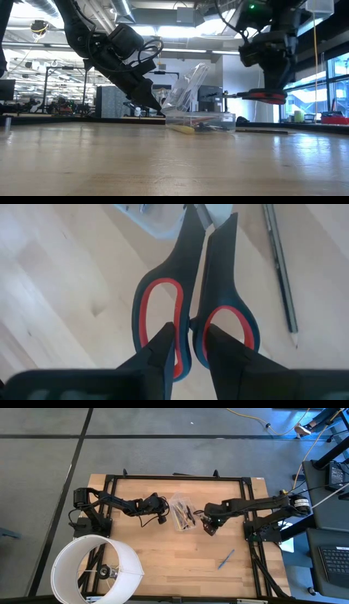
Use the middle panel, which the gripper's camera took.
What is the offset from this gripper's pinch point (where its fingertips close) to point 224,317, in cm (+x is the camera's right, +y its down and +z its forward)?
(4.0, -0.3, 7.1)

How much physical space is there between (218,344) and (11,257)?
301 mm

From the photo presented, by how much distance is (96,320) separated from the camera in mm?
222

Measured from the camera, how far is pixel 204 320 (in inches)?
3.78

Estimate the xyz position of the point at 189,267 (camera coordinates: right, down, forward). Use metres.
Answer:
(0.008, -0.018, 0.093)

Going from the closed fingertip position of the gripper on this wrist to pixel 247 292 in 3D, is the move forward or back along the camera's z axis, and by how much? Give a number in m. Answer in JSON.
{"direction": "forward", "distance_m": 0.061}

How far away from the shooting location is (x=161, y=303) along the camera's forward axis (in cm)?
19.5

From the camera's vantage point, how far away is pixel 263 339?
0.572 feet

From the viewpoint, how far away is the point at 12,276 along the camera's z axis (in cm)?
24.5

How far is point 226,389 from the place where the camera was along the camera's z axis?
0.234 feet

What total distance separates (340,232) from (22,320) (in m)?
0.385

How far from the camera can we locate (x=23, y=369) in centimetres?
27.6

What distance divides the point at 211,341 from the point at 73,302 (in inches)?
8.03

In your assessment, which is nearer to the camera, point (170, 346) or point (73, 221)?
point (170, 346)

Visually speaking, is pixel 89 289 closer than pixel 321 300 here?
No

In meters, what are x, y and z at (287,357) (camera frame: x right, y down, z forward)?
(0.110, 0.054, 0.172)

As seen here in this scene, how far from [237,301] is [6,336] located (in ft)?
1.136

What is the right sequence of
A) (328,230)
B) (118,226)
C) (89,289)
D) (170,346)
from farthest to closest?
(89,289)
(118,226)
(328,230)
(170,346)

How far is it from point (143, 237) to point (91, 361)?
0.573 ft

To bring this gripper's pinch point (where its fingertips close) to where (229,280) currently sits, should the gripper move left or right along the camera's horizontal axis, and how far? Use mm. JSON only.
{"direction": "right", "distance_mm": 19}

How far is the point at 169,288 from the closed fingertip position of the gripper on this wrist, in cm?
8.9

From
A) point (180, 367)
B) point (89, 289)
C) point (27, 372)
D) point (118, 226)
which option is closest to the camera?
point (27, 372)

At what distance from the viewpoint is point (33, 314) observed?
0.248 metres

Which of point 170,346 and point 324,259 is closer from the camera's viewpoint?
point 170,346

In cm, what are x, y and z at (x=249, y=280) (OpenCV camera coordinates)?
(7.1, -2.1, 16.8)

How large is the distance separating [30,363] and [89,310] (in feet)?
0.495

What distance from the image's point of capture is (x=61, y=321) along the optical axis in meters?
0.237
